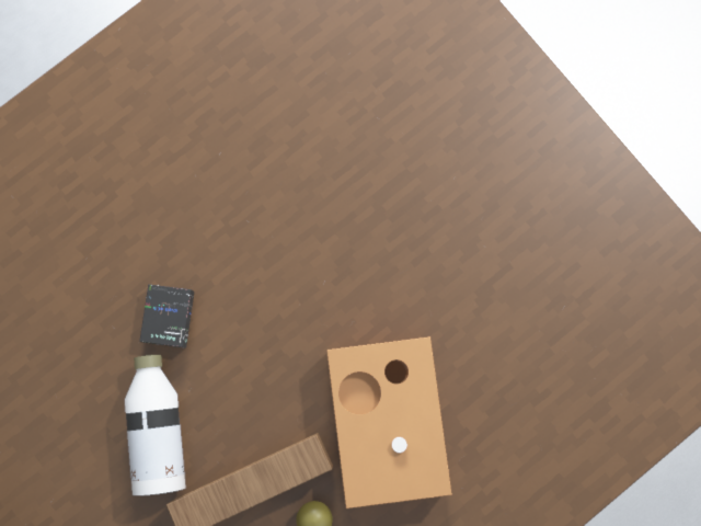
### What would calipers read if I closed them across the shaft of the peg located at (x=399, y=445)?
about 15 mm

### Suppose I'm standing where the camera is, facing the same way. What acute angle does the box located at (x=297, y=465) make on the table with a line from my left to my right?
about 25 degrees

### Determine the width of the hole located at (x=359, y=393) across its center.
about 46 mm

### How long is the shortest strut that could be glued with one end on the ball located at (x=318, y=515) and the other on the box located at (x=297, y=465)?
about 24 mm

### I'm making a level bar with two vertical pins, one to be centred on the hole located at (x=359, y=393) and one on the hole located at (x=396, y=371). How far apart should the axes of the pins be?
about 46 mm

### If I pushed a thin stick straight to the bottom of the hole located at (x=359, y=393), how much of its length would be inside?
about 12 mm

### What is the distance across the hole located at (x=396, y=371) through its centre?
about 26 mm

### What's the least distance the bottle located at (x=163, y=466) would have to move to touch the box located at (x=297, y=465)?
about 7 mm

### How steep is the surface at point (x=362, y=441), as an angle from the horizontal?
about 0 degrees

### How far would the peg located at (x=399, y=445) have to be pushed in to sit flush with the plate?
about 8 mm

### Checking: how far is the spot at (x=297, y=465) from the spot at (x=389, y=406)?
about 117 mm

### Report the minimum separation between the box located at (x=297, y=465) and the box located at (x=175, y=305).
about 149 mm

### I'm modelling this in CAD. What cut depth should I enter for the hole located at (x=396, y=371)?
about 47 mm

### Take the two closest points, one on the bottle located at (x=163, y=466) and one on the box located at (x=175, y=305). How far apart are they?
about 12 mm

